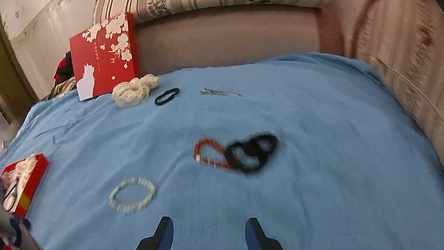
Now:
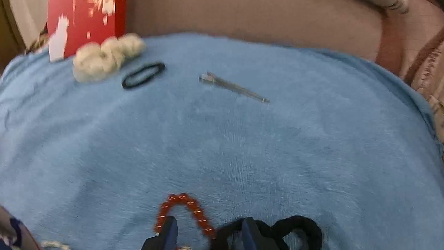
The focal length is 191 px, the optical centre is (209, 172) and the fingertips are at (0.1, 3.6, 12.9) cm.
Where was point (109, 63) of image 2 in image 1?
[140, 93]
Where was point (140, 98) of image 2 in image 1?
[170, 107]
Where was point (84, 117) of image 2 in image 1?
[136, 122]
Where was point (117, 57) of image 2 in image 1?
[146, 88]
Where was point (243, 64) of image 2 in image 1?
[225, 80]
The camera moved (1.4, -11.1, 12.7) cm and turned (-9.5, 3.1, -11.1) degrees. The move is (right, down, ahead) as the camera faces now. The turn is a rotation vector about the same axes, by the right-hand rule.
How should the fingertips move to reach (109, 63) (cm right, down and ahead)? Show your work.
Match in image 1: (140, 93)
Lens distortion: too large to triangulate
Estimated depth: about 21.6 cm
Right of the camera: about -14.5 cm
Down from the camera: about -15.7 cm
Offset = (right, down, depth) - fingertips = (-14.5, -15.7, 21.6) - (0.1, 3.6, 12.9) = (-14.6, -19.3, 8.7) cm
Would closing now pinch that exact spot? no
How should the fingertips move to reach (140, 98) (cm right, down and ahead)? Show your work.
Match in image 1: (170, 107)
Lens distortion: large, but it has little effect on this depth
Without the rotation = (170, 107) rotated by (9.5, -3.1, 11.1) degrees = (173, 60)
Disparity in y = 60 - 98 = -38 px
Pixels from centre = 60 - 172 = -112 px
Depth = (focal length * move down - pixels from centre * move ahead) / disparity = (191 * (-11.1) - (-112) * 12.7) / (-38) = (-2120.1 - (-1422.4)) / (-38) = -697.7 / (-38) = 18.4 cm
Right of the camera: about -7.3 cm
Down from the camera: about -7.9 cm
Offset = (right, down, depth) - fingertips = (-7.3, -7.9, 18.4) - (0.1, 3.6, 12.9) = (-7.4, -11.5, 5.5) cm
Would closing now pinch that exact spot? no
